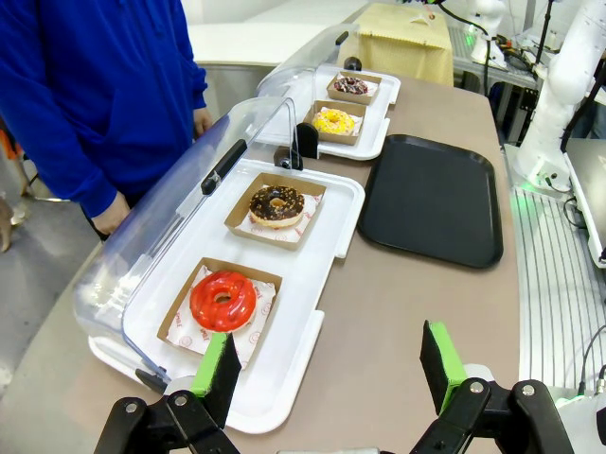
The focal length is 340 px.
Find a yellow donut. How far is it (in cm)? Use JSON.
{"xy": [333, 122], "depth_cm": 75.1}
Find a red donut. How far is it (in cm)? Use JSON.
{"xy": [223, 300], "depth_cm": 45.6}
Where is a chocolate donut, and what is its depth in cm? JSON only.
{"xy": [276, 205], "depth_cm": 58.1}
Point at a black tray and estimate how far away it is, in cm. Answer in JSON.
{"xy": [432, 203], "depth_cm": 61.9}
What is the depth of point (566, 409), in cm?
37.9
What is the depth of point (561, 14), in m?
1.62
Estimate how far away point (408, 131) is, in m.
0.79
